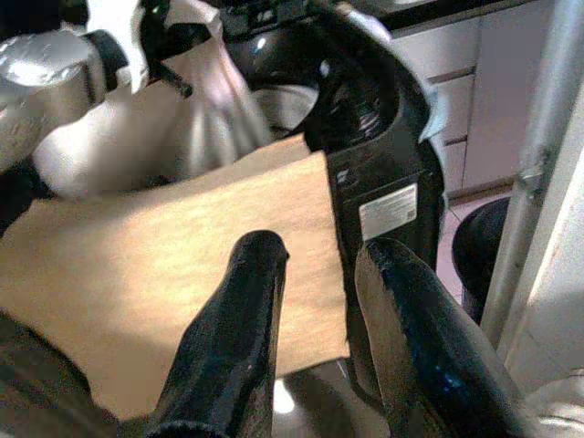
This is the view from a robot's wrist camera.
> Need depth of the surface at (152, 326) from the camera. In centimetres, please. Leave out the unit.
41.6
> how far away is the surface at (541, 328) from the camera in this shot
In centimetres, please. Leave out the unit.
41.6
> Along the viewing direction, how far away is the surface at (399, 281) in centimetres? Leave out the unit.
7.6
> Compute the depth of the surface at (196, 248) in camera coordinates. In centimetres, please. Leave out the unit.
37.1
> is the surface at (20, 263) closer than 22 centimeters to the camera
No.
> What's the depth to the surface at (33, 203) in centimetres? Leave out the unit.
39.6
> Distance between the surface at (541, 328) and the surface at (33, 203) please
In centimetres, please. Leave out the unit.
58.2
